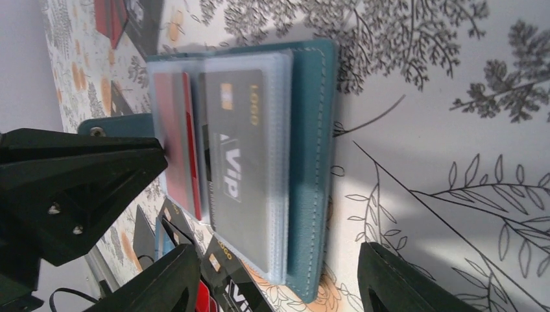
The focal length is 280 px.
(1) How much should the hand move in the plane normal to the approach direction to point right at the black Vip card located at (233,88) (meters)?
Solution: left 0.021 m and up 0.048 m
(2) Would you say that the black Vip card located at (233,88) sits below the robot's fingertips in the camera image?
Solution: no
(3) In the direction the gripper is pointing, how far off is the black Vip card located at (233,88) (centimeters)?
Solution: 4.4 cm
